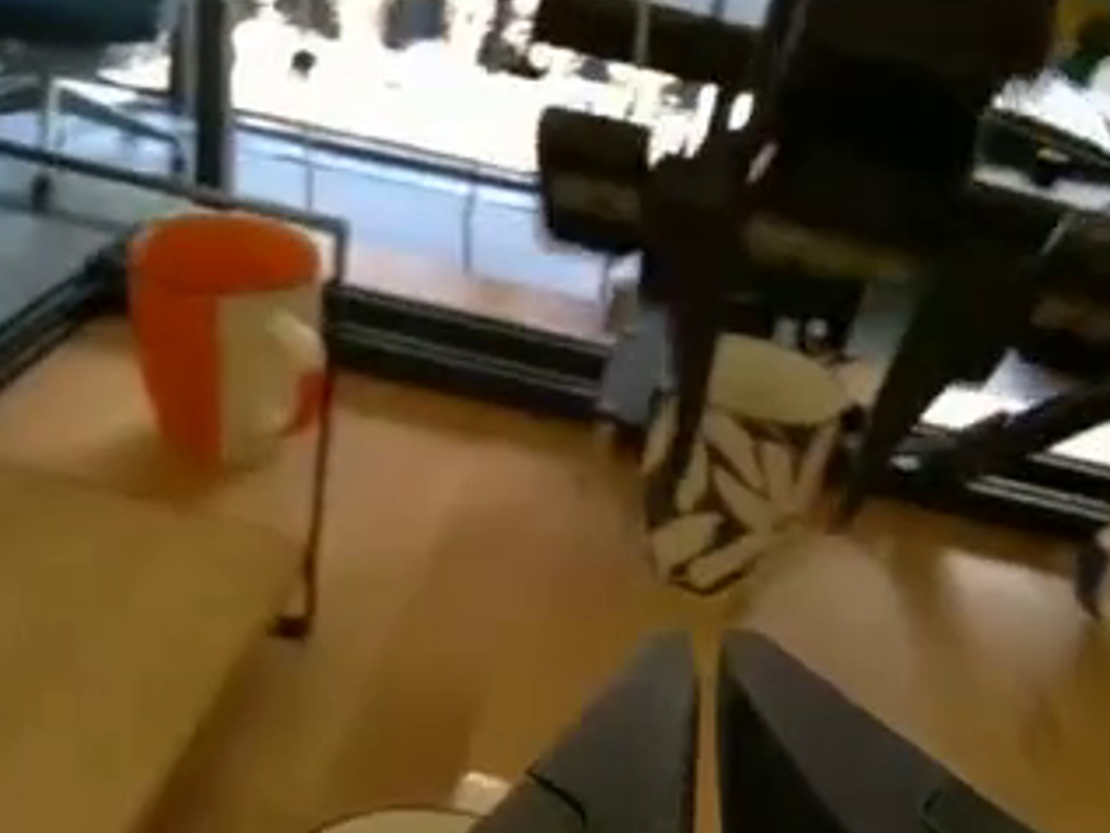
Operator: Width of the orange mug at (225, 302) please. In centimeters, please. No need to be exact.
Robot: 8
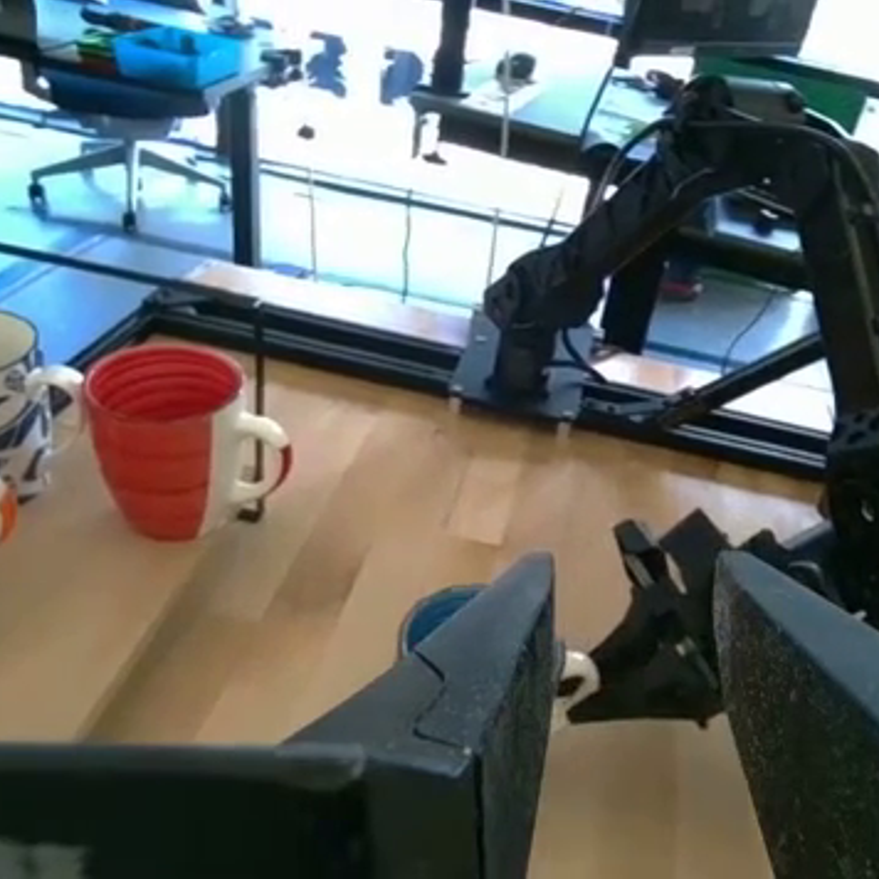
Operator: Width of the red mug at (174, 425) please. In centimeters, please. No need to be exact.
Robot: 10
